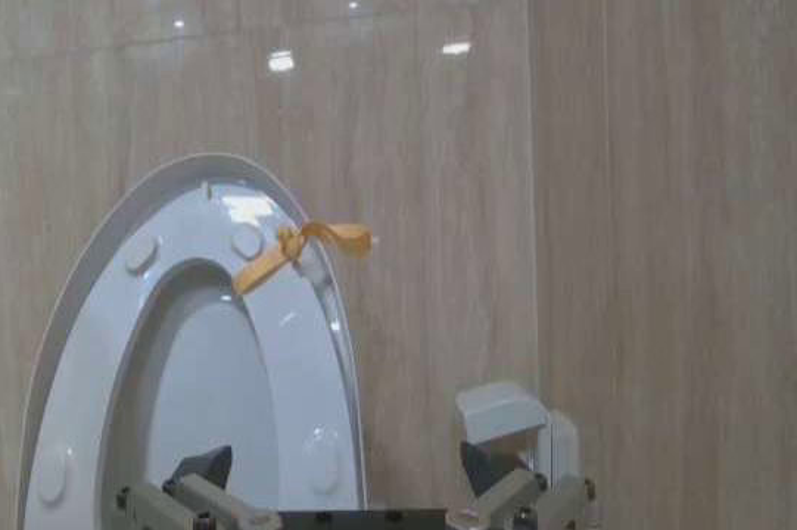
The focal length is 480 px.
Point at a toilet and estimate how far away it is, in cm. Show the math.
Position in the image: (159, 368)
Endpoints: (25, 418), (355, 390)
Size in the image = √((355 − 25)² + (418 − 390)²) = 331 px
Physical size ≈ 36.0 cm
Distance = focal length × physical size ÷ size in the image = 480 × 36.0 ÷ 331 = 52.2 cm
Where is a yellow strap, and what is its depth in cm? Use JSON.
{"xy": [349, 236], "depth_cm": 50.2}
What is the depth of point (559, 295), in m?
0.69
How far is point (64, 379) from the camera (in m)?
0.53
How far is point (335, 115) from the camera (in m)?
0.80
